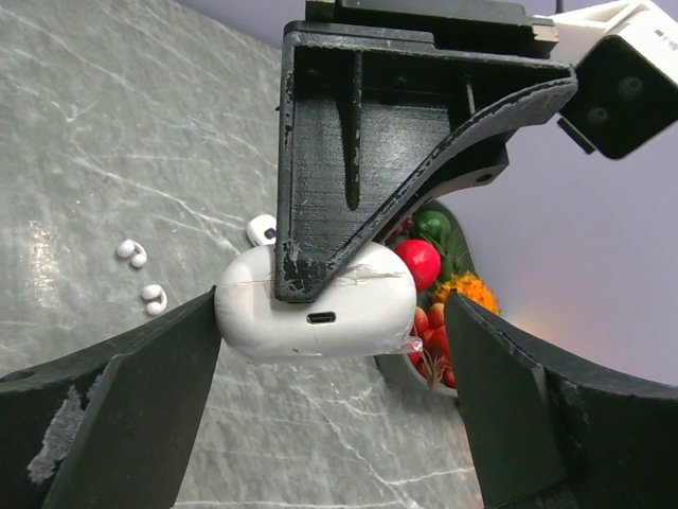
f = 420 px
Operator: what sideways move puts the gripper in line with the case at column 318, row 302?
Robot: left 0.3 cm
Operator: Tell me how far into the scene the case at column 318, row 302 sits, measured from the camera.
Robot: ~12.9 cm
